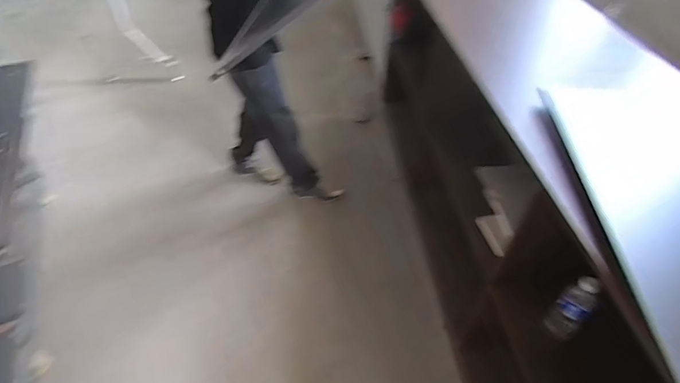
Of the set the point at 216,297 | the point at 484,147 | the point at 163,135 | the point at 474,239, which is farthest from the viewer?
the point at 163,135

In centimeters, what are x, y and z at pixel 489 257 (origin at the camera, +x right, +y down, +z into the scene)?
(45.2, 20.1, 123.4)

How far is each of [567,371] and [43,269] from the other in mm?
1874

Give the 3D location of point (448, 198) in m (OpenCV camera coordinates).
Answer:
(0.407, 0.025, 1.533)

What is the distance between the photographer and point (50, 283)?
162.4 cm

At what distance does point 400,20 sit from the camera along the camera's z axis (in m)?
2.35

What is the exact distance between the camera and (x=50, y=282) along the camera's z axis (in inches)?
63.97

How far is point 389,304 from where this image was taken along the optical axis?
1.86 m

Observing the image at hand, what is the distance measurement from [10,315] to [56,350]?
576mm

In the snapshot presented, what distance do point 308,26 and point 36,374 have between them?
209.5 cm

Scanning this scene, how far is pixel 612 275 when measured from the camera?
2.266 feet

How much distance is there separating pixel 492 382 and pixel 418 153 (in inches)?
37.01

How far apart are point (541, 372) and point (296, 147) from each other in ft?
4.18

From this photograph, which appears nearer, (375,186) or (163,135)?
(375,186)

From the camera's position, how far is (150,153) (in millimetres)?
2415

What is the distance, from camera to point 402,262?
6.303ft

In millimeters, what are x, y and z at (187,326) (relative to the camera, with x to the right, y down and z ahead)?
(-616, 544, 1641)

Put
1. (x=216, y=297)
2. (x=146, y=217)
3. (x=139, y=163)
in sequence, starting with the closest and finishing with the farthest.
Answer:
1. (x=216, y=297)
2. (x=146, y=217)
3. (x=139, y=163)

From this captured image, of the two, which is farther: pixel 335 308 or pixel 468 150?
pixel 335 308

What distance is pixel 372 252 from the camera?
6.567 ft

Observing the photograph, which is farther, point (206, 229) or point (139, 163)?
point (139, 163)

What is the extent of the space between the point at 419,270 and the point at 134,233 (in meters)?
1.35

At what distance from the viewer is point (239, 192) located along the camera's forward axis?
7.065ft
